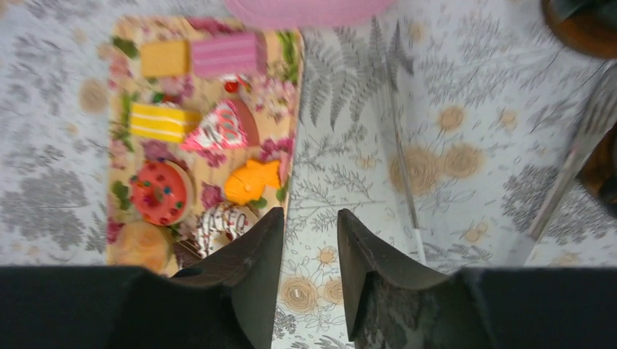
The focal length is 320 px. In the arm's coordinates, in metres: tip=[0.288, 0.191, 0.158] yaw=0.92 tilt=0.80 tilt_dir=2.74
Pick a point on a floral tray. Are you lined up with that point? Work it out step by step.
Floral tray: at (273, 97)
Where the gripper would land if lowered straight down: (353, 179)
Error right in the picture ≈ -0.077 m
Error up in the picture ≈ 0.080 m
Picture right, in the arm's axes = (cos(yaw), sin(yaw)) = (cos(0.92), sin(0.92)) = (0.606, 0.796)
Picture up, in the arm's axes = (-sin(yaw), cos(yaw)) = (-0.796, 0.606)
Move = error right · picture right + error up · picture up = -0.077 · (0.606, 0.796) + 0.080 · (-0.796, 0.606) = (-0.110, -0.013) m
Target = tip + move = (0.288, 0.191) + (-0.110, -0.013) = (0.178, 0.178) m
Distance to move = √((-0.110)² + (-0.013)²) = 0.111 m
Lined up (within 0.02 m)? 0.111 ≥ 0.02, so no
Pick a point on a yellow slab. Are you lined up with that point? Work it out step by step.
Yellow slab: at (166, 58)
Where the gripper would land if lowered straight down: (353, 179)
Error right in the picture ≈ -0.187 m
Error up in the picture ≈ 0.122 m
Picture right, in the arm's axes = (cos(yaw), sin(yaw)) = (cos(0.92), sin(0.92)) = (0.606, 0.796)
Picture up, in the arm's axes = (-sin(yaw), cos(yaw)) = (-0.796, 0.606)
Move = error right · picture right + error up · picture up = -0.187 · (0.606, 0.796) + 0.122 · (-0.796, 0.606) = (-0.210, -0.075) m
Target = tip + move = (0.288, 0.191) + (-0.210, -0.075) = (0.078, 0.116) m
Distance to move = √((-0.210)² + (-0.075)²) = 0.223 m
Lined up (within 0.02 m)? 0.223 ≥ 0.02, so no
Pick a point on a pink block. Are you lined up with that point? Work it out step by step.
Pink block: at (230, 54)
Where the gripper would land if lowered straight down: (353, 179)
Error right in the picture ≈ -0.106 m
Error up in the picture ≈ 0.116 m
Picture right, in the arm's axes = (cos(yaw), sin(yaw)) = (cos(0.92), sin(0.92)) = (0.606, 0.796)
Picture up, in the arm's axes = (-sin(yaw), cos(yaw)) = (-0.796, 0.606)
Move = error right · picture right + error up · picture up = -0.106 · (0.606, 0.796) + 0.116 · (-0.796, 0.606) = (-0.157, -0.014) m
Target = tip + move = (0.288, 0.191) + (-0.157, -0.014) = (0.131, 0.177) m
Distance to move = √((-0.157)² + (-0.014)²) = 0.158 m
Lined up (within 0.02 m)? 0.158 ≥ 0.02, so no
